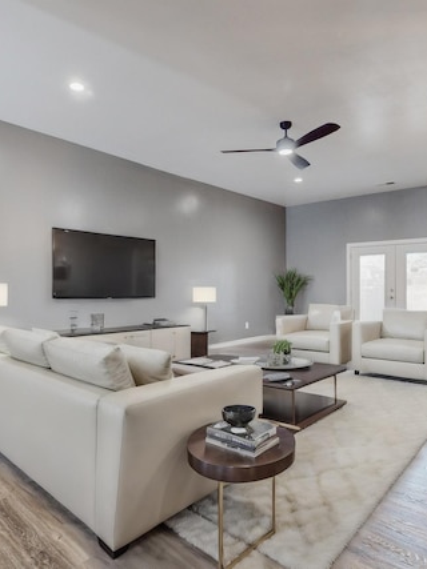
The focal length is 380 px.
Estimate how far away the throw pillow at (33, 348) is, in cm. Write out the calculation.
Edges: (2, 332), (49, 368)
True size ≈ 35.7 cm
Size in the image = √((49 - 2)² + (368 - 332)²) = 59 px
Distance from the camera = focal length × true size / size in the image = 380 × 35.7 / 59 = 229.9 cm
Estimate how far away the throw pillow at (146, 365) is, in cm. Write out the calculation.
Edges: (125, 359), (172, 359)
True size ≈ 23.3 cm
Size in the image = 172 - 125 = 47 px
Distance from the camera = focal length × true size / size in the image = 380 × 23.3 / 47 = 188.4 cm
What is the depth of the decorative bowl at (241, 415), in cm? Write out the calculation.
Edges: (222, 415), (255, 415)
True size ≈ 14.6 cm
Size in the image = 255 - 222 = 33 px
Distance from the camera = focal length × true size / size in the image = 380 × 14.6 / 33 = 168.1 cm
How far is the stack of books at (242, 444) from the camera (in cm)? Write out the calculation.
Edges: (206, 441), (277, 436)
True size ≈ 30.3 cm
Size in the image = √((277 - 206)² + (441 - 436)²) = 71 px
Distance from the camera = focal length × true size / size in the image = 380 × 30.3 / 71 = 162.2 cm
